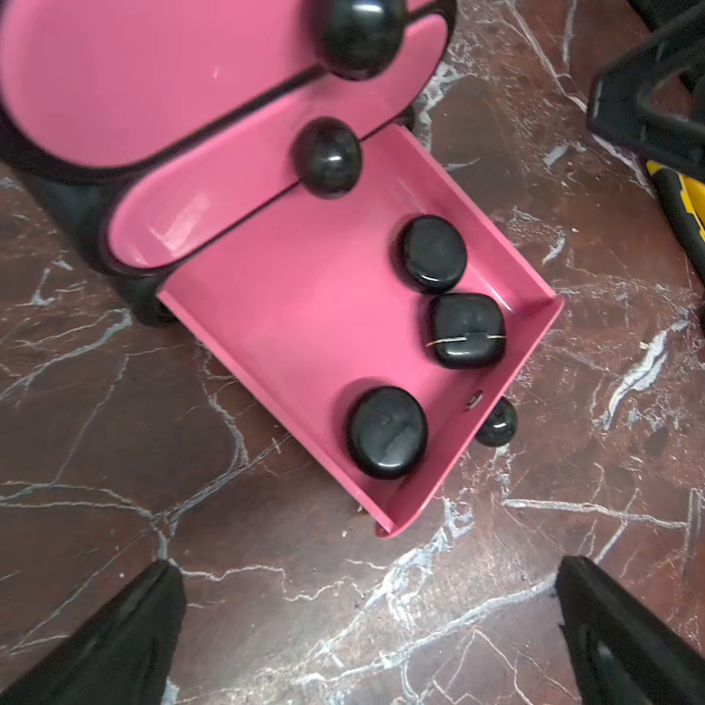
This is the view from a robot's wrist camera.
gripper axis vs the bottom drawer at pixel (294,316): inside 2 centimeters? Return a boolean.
false

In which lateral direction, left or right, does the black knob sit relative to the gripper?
left

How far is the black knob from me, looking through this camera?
16 centimeters

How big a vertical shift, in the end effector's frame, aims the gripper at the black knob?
up by 8 centimeters

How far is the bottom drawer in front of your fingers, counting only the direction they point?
16 centimeters

